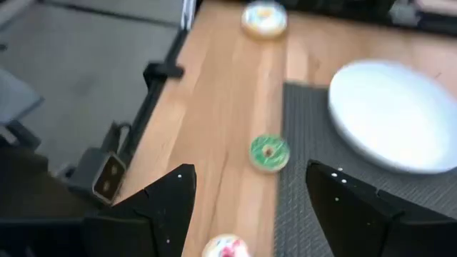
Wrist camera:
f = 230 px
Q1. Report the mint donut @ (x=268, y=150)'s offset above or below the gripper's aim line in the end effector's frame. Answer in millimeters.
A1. It's 67 millimeters down in the gripper's frame.

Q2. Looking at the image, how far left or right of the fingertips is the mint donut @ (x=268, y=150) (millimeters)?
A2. From here, 37 millimeters right.

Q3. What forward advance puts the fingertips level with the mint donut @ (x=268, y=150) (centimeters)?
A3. 16.1 centimeters along the approach axis.

